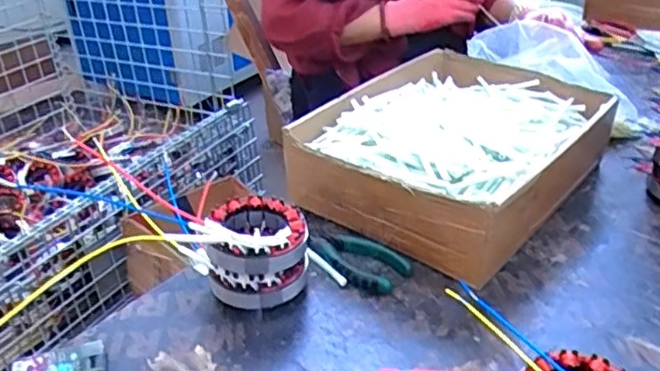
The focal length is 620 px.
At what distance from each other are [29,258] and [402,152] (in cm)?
72.5

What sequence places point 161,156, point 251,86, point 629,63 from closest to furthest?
point 629,63 → point 161,156 → point 251,86

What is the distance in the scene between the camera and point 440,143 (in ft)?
1.955

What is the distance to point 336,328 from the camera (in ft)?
1.705

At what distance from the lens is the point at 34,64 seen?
1636mm

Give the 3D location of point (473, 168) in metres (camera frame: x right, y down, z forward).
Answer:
(0.133, -0.016, 0.580)

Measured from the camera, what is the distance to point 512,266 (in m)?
0.587

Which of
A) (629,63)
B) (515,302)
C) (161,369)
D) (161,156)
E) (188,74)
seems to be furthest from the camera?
(188,74)

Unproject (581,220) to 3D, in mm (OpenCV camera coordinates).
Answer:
(262, 36, 651)

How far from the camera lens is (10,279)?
1.018 meters

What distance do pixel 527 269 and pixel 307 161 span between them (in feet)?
0.769

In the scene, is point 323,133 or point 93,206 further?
point 93,206

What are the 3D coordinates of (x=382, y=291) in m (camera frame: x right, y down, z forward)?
(0.046, 0.093, 0.549)

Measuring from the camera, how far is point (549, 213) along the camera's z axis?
646mm

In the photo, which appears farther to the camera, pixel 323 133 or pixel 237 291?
pixel 323 133

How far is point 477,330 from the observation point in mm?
514

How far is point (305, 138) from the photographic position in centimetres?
65.5

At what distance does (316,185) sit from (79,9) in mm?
1204

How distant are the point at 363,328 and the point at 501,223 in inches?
5.83

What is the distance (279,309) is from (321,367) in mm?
71

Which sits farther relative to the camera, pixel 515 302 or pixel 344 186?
pixel 344 186

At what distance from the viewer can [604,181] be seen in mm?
727

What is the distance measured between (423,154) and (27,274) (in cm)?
76.5
